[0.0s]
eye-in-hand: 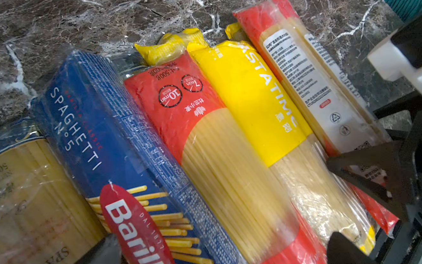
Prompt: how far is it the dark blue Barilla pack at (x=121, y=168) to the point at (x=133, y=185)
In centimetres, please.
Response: About 1.4 centimetres

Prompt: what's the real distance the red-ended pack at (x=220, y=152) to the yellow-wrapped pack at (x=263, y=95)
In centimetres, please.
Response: About 8.9 centimetres

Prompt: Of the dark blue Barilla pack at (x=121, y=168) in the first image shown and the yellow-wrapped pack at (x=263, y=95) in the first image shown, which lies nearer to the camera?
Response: The dark blue Barilla pack

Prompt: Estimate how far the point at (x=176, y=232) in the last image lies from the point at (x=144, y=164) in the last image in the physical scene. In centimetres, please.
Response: About 4.8 centimetres

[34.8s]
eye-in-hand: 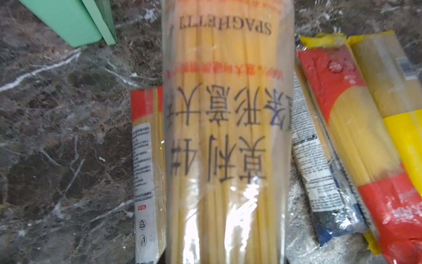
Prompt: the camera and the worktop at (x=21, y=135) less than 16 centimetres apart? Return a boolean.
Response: False

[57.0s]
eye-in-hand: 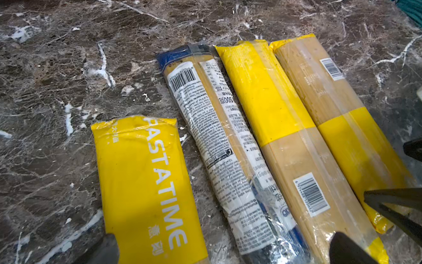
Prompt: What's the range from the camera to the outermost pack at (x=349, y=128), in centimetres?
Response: About 27.2 centimetres

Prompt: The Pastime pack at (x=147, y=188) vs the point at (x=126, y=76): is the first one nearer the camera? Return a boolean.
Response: True

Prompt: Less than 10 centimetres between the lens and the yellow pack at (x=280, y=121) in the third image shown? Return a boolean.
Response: False

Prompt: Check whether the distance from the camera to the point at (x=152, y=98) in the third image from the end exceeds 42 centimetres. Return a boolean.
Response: False

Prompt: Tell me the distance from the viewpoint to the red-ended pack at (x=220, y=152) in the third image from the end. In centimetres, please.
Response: About 18.3 centimetres

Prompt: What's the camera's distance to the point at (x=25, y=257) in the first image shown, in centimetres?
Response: About 14.4 centimetres

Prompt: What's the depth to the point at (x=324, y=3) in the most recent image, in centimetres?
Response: About 42.2 centimetres

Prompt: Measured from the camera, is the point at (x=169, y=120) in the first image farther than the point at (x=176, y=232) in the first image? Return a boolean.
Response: True

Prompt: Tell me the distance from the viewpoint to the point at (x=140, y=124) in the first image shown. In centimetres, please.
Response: About 16.6 centimetres

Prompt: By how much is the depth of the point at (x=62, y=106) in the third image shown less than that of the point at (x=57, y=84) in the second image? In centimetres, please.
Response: 7.2 centimetres

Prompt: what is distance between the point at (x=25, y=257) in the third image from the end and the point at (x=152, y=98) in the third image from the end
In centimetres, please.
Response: About 12.7 centimetres

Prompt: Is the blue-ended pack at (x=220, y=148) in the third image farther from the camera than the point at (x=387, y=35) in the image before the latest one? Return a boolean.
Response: False

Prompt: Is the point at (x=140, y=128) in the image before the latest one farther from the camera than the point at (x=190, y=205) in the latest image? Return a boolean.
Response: True

